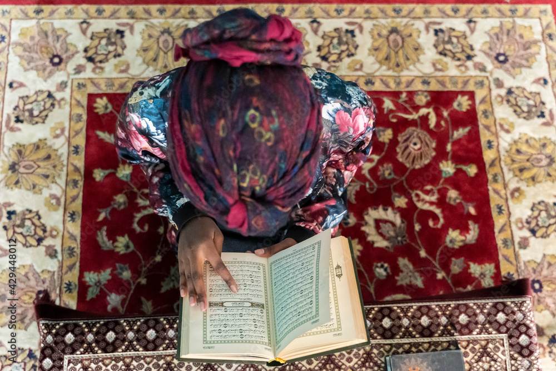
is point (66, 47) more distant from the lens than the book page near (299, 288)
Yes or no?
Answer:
yes
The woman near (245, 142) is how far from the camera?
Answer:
63.5 cm
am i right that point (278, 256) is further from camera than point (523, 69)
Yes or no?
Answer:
no
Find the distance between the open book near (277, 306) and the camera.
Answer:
91.7 cm
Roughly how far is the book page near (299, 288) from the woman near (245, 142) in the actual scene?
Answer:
37.2 cm
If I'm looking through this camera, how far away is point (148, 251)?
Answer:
123.3 cm
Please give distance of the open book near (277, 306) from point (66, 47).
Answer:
96.8 cm
